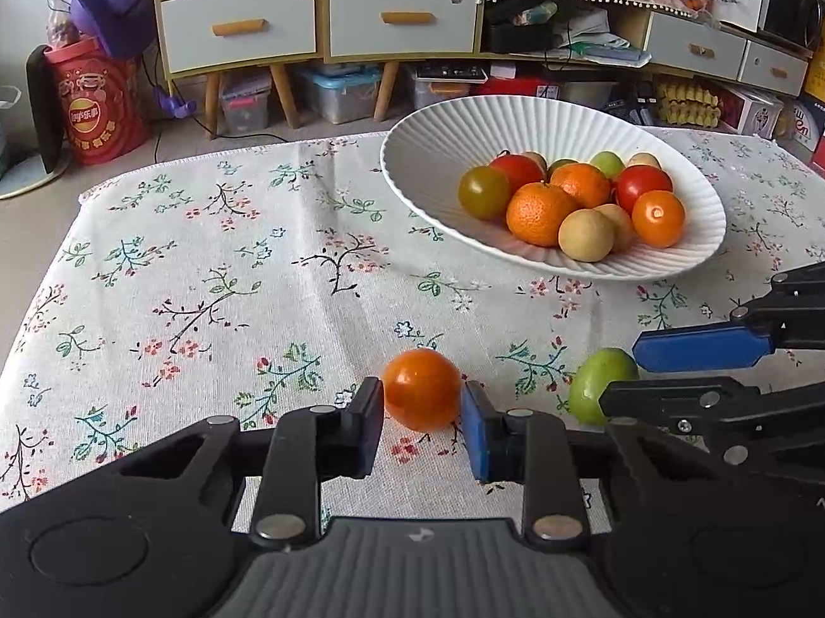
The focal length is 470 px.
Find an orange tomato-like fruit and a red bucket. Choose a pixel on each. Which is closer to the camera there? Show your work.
Orange tomato-like fruit: pixel (422, 387), depth ≈ 14.8 cm
Red bucket: pixel (94, 109), depth ≈ 91.3 cm
Depths: 14.8 < 91.3
Closer: orange tomato-like fruit
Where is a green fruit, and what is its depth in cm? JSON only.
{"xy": [596, 384], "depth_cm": 16.7}
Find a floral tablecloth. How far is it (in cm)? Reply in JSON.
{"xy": [214, 292], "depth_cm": 23.0}
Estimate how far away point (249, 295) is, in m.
0.230
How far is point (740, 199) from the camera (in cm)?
34.6
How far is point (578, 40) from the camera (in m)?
1.110
